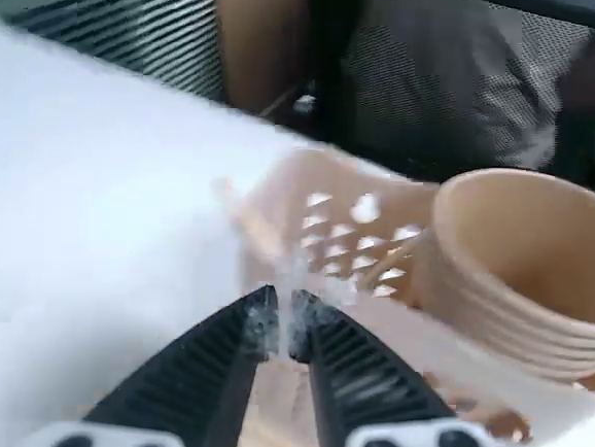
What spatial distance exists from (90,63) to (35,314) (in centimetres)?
33.8

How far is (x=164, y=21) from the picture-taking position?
1026 mm

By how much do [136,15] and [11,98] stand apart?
0.589 metres

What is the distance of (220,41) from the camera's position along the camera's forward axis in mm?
1171

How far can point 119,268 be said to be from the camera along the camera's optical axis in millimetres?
342

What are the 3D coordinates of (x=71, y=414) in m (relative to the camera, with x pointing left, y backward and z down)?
(0.129, -0.266, 0.109)

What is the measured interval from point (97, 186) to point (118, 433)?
35.7 centimetres

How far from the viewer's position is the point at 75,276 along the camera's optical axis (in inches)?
13.05

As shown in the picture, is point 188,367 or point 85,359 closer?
point 188,367

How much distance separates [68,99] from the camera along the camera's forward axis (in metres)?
0.480

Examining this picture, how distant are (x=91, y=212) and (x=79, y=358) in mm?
131

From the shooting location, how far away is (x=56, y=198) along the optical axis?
38.1 cm

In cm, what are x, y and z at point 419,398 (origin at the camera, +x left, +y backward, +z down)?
(-2.4, -9.0, 3.4)

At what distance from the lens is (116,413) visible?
0.084m

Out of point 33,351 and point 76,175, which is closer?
point 33,351

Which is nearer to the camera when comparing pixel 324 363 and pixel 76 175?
pixel 324 363

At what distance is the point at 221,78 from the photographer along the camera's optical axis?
1.245 m
